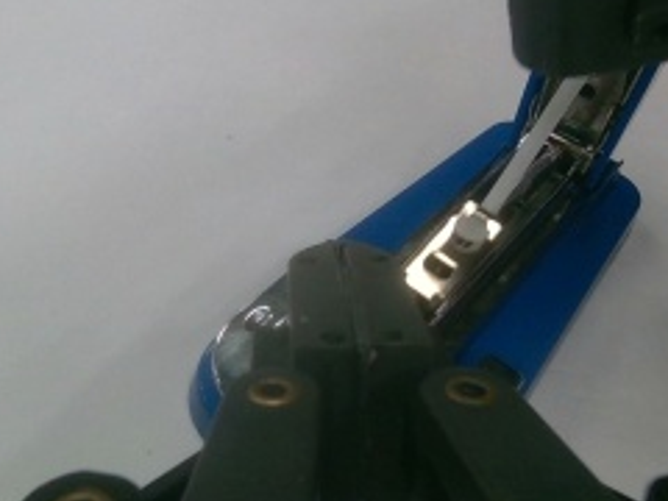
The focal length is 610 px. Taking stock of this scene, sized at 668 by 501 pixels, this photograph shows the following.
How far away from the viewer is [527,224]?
139 millimetres

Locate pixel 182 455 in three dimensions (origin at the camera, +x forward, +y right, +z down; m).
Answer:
(0.122, -0.032, 0.043)

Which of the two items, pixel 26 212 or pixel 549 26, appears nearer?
pixel 549 26

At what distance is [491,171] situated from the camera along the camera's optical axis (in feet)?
0.496

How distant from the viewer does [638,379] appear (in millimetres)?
151

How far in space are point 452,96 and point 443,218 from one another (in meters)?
0.094

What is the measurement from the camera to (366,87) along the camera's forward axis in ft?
0.700

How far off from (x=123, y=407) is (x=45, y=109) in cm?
10.7

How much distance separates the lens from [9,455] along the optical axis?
4.60 inches

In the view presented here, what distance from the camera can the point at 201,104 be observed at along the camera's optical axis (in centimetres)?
19.6

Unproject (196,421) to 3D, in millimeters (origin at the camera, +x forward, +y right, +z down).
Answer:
(126, -29, 36)

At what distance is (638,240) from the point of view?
0.182m

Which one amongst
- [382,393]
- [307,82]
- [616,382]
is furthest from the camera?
[307,82]

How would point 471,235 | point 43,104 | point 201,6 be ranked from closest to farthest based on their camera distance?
point 471,235, point 43,104, point 201,6

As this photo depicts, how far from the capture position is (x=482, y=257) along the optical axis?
125mm

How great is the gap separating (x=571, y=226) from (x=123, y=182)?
0.400 feet

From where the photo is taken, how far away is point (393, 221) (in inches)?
6.06

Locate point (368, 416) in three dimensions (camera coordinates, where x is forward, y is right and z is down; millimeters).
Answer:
(65, 4, 18)

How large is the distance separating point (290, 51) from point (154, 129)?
0.212 feet

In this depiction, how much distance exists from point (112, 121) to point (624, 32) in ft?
0.469

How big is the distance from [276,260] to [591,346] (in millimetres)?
81

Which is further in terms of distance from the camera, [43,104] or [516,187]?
[43,104]

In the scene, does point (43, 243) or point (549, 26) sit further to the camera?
point (43, 243)
